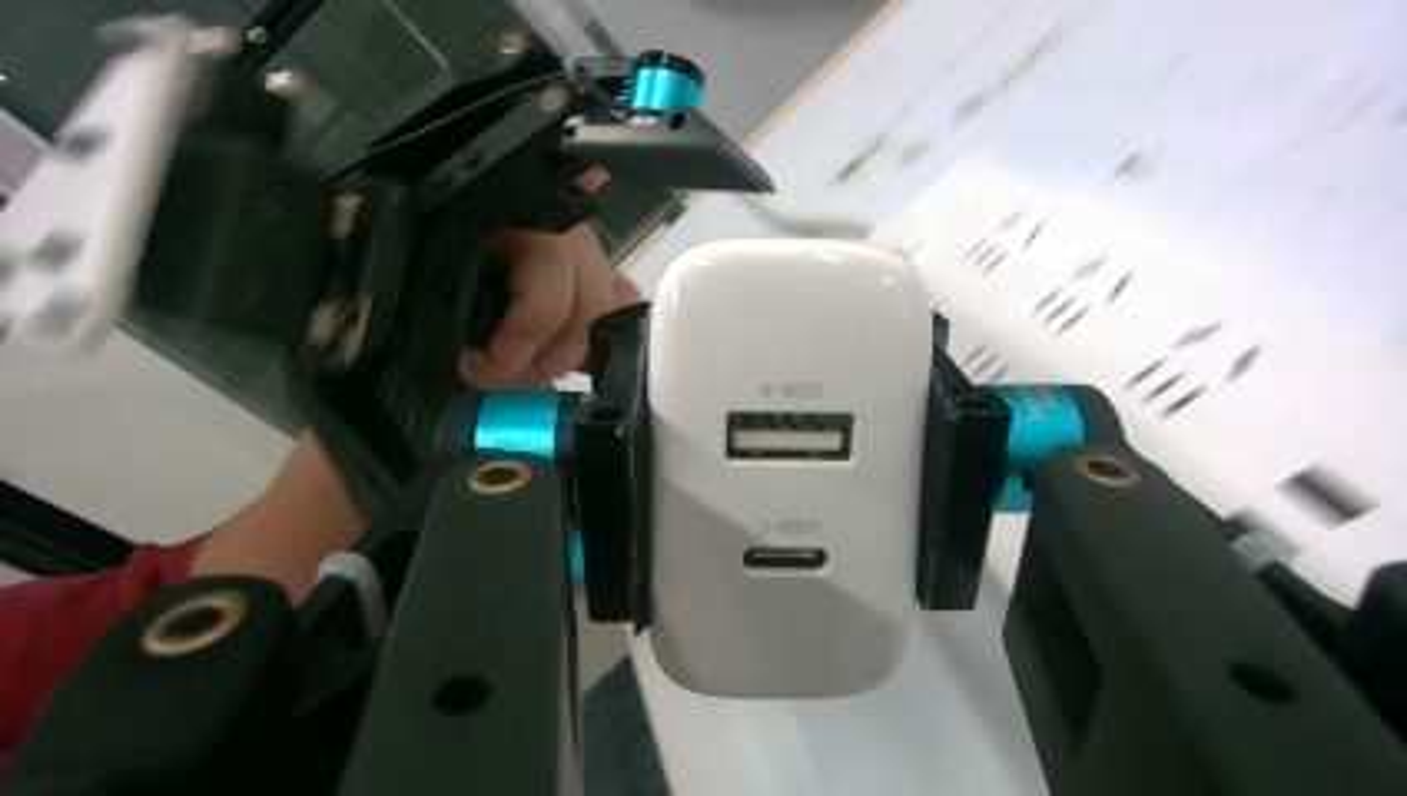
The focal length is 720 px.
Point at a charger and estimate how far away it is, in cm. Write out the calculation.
Location: (788, 320)
Endpoints: (789, 240), (789, 698)
Span in the image = 698 - 240 = 458 px
Real span: about 6.1 cm
Distance = focal length * real span / span in the image = 720 * 6.1 / 458 = 9.6 cm
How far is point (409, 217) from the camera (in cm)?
18.7
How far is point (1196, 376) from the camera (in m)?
0.16
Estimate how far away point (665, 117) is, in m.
0.16
